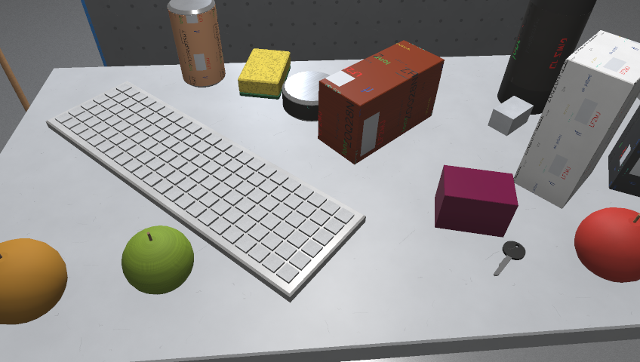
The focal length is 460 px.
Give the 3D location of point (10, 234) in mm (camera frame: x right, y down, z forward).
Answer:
(-335, 58, 495)

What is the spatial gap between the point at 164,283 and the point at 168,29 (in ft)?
2.274

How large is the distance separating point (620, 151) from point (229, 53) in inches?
29.73

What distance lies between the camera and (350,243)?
494mm

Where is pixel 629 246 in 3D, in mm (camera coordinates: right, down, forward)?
(285, 60, 420)

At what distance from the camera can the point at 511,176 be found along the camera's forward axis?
1.626 ft

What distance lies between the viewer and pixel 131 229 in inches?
19.78

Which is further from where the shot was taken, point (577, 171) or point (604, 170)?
point (604, 170)

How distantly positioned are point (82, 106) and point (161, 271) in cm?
34.7

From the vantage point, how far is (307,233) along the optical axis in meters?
0.481

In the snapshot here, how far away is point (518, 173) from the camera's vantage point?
1.812ft

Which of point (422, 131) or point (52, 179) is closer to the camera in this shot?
point (52, 179)

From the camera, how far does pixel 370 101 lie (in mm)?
528

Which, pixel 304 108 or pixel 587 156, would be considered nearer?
pixel 587 156

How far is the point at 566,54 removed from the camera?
1.978 ft

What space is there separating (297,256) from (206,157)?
7.58 inches

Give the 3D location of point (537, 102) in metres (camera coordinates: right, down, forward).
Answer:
(0.311, -0.113, 0.652)

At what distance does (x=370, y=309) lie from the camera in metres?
0.437

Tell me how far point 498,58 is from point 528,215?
364 mm

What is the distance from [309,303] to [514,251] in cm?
22.6

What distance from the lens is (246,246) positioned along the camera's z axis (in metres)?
0.467

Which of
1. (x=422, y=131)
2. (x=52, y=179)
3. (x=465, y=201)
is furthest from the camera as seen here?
(x=422, y=131)

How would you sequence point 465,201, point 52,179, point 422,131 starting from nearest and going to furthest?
point 465,201, point 52,179, point 422,131
